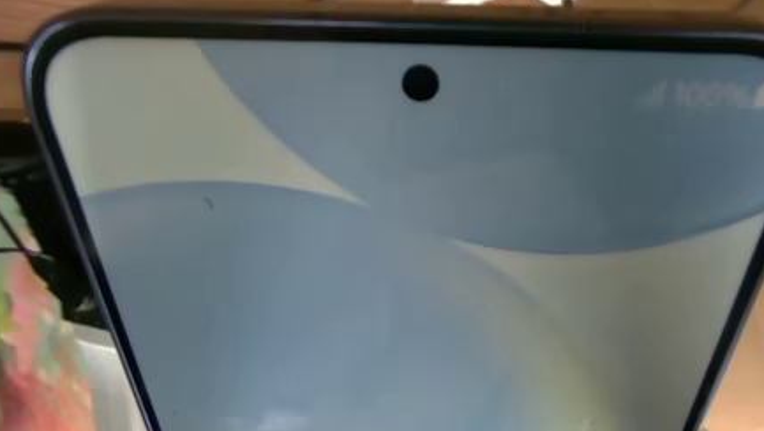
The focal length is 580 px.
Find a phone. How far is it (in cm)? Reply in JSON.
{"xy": [429, 212], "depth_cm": 6.2}
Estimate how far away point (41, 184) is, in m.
0.444
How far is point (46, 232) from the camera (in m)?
0.445
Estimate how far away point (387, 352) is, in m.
0.072
